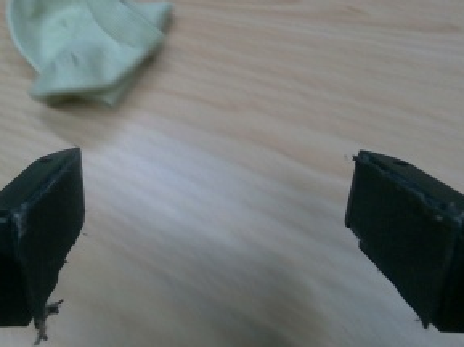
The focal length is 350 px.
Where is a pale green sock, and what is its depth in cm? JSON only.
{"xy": [87, 34], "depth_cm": 18.8}
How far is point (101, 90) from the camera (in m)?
0.172
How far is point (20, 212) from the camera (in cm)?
6.5
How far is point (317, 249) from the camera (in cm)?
12.5
